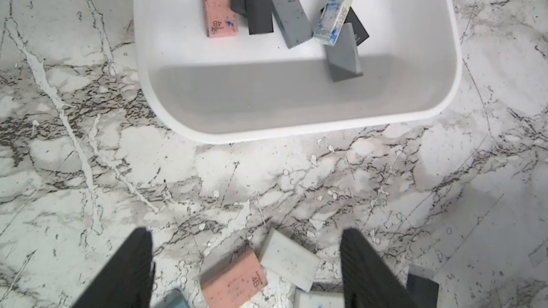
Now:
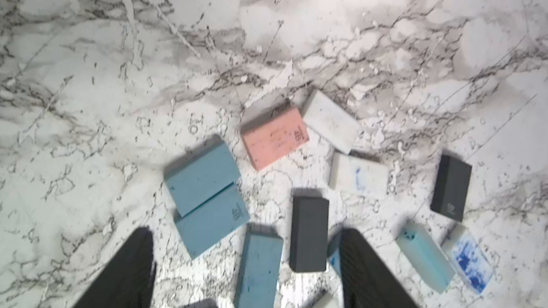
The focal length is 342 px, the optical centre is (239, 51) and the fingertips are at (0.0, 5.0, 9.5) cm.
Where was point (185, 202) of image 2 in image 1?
out of view
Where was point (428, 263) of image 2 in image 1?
out of view
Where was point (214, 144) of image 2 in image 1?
[174, 300]
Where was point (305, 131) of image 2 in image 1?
[263, 275]
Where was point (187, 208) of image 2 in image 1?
out of view
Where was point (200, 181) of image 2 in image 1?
out of view
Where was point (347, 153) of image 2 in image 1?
[308, 290]
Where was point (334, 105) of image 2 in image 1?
[292, 242]
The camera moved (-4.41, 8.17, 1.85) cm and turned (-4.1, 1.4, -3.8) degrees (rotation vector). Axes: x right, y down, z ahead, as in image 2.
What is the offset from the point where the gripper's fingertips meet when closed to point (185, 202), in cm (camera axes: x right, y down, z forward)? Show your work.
Match in image 1: out of view, so can't triangulate
Depth ≈ 20.9 cm
Right of the camera ≈ -3.3 cm
Down from the camera ≈ 8.7 cm
From the fingertips = (right, down, depth) − fingertips = (-3.3, 8.7, 20.9) − (0.0, 5.0, 9.5) = (-3.3, 3.7, 11.4) cm
Between the fingers? no
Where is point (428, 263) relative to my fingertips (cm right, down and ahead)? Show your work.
Match in image 1: out of view, so can't triangulate
Depth ≈ 25.0 cm
Right of the camera ≈ 13.8 cm
Down from the camera ≈ 14.6 cm
From the fingertips = (right, down, depth) − fingertips = (13.8, 14.6, 25.0) − (0.0, 5.0, 9.5) = (13.8, 9.6, 15.5) cm
Between the fingers? no
